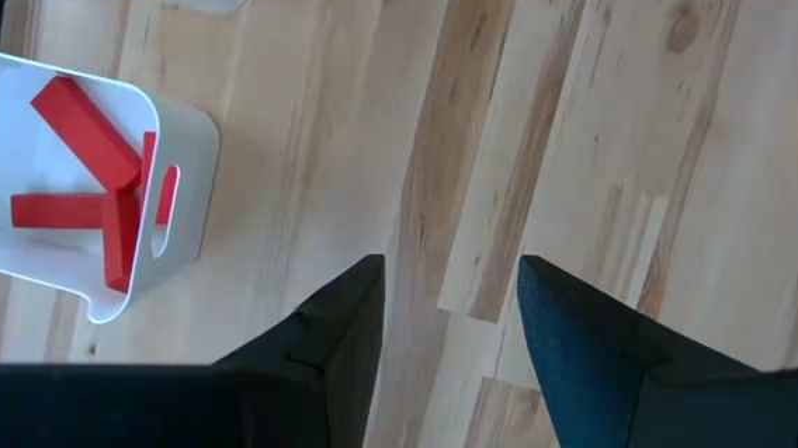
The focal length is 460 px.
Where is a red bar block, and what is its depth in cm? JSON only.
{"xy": [66, 108], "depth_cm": 31.6}
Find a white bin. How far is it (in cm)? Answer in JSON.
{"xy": [18, 159], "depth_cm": 33.7}
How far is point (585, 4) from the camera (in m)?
0.298
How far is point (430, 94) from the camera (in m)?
0.312
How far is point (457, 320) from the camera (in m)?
0.325
